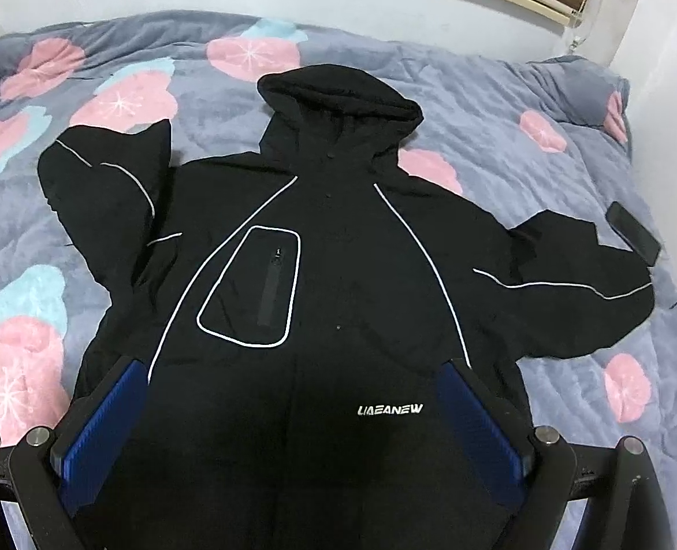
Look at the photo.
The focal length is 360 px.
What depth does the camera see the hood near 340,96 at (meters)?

0.588 meters.

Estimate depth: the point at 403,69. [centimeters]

73.1 centimeters.

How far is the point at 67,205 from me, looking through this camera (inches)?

14.8 inches.

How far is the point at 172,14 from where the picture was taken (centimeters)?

67.4 centimeters.

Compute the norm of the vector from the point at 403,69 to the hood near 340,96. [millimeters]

260 millimeters.

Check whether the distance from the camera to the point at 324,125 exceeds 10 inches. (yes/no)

Yes.

